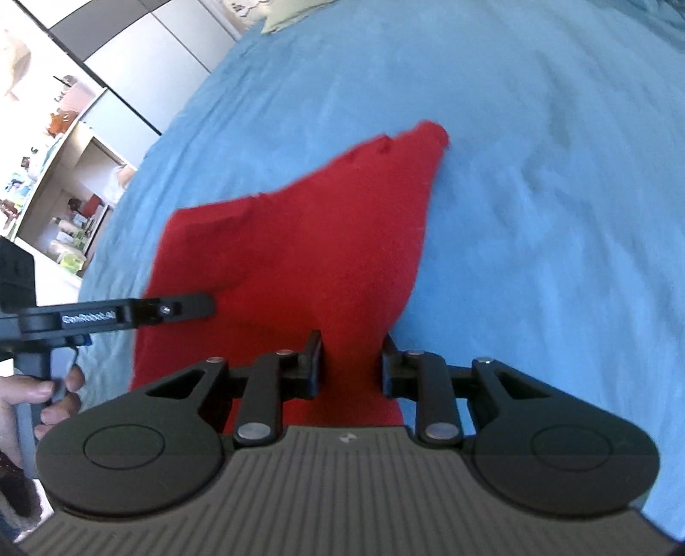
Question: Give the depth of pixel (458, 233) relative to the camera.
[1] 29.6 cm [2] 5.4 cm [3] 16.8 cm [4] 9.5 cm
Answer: 3

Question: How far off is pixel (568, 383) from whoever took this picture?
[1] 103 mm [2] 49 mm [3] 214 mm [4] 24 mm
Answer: 1

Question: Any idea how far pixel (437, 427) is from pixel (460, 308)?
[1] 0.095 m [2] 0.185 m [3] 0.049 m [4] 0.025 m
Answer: 1

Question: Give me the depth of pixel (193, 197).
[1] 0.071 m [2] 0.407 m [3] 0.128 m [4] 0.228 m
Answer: 2

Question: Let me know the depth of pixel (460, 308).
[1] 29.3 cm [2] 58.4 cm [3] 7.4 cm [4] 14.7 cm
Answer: 4

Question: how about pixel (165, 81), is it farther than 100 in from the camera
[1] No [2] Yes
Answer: 1

